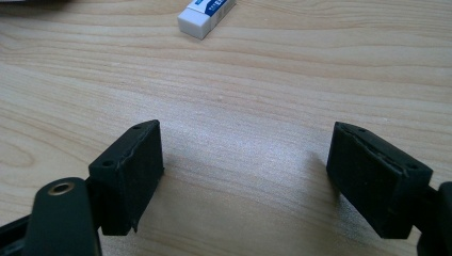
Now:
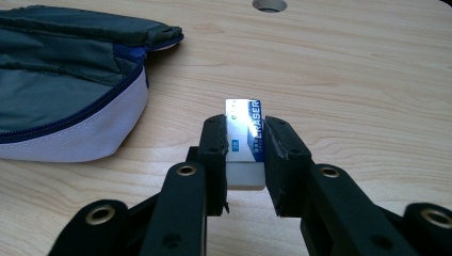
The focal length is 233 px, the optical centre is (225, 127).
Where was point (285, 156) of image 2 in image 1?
on the gripper
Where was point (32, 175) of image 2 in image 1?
out of view
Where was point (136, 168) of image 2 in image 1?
[85, 20]
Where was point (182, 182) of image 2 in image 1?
on the gripper
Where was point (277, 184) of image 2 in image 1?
on the gripper
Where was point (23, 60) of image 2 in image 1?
out of view
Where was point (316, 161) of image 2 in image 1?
[290, 12]
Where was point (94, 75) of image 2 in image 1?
out of view
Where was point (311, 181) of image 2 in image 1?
on the gripper
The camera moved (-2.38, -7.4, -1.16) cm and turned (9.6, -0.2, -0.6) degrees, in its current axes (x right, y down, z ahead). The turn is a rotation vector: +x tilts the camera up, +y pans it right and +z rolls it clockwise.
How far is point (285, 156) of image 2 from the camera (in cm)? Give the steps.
Match in image 1: it moves with the camera, so can't triangulate
Depth by eye ≈ 7.5 cm
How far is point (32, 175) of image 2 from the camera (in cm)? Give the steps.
Match in image 1: out of view, so can't triangulate
Depth by eye ≈ 16.5 cm
